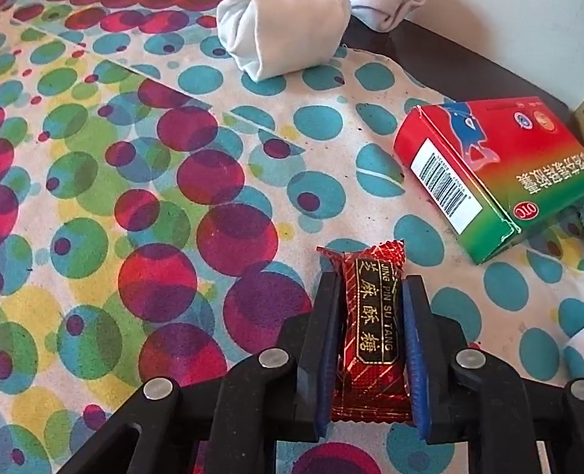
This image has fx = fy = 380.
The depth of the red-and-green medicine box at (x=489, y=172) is 139mm.
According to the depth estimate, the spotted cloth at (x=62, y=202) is 132mm from the camera.
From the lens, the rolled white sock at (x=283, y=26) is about 155mm away.
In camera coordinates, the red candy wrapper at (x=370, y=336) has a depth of 100mm.
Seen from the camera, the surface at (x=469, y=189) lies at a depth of 138mm.
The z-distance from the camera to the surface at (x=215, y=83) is 181mm.
